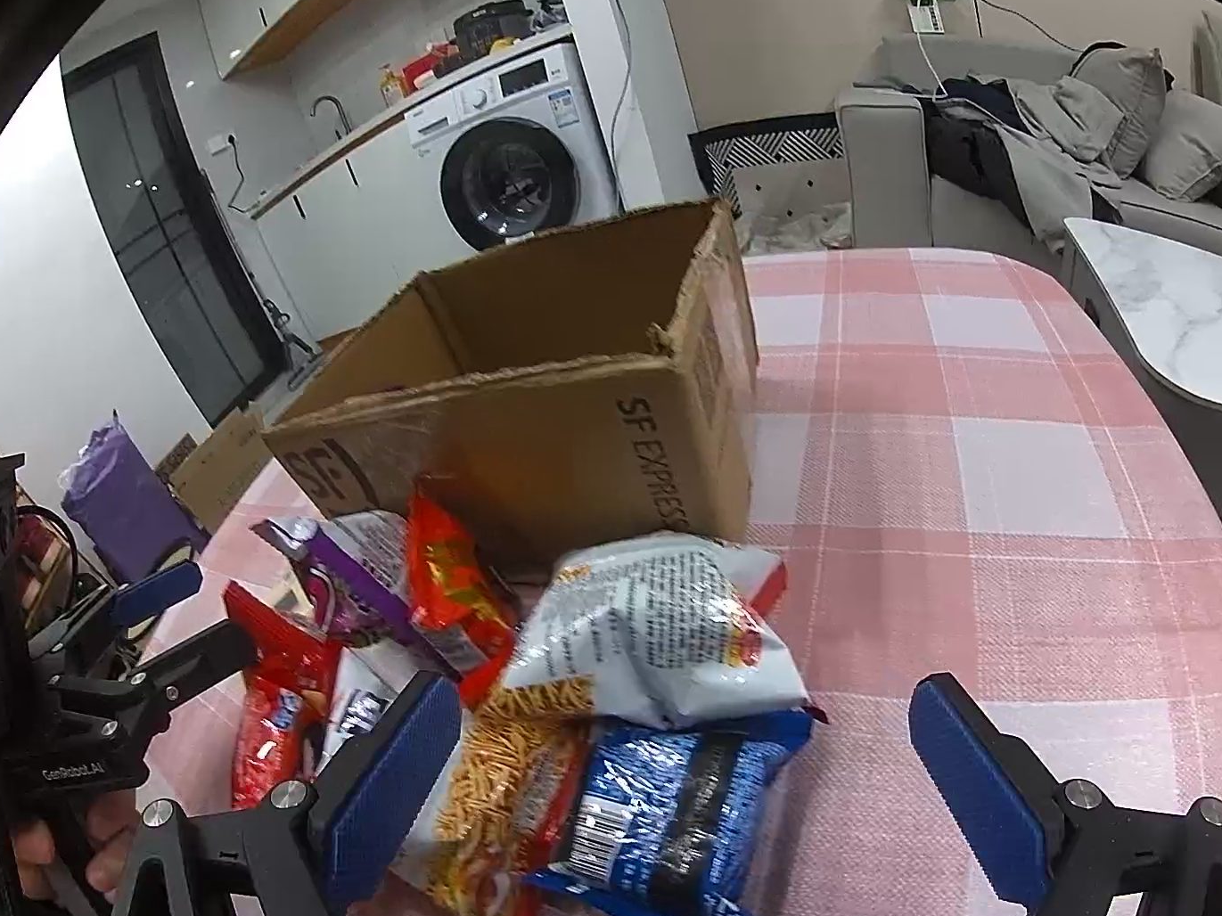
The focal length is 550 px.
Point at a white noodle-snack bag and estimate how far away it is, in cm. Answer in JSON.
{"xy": [652, 632], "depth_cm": 16.0}
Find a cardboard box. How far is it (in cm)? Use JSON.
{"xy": [562, 386], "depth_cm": 16.5}
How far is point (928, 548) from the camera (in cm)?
22.6
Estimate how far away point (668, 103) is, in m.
1.488
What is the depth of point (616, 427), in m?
0.175
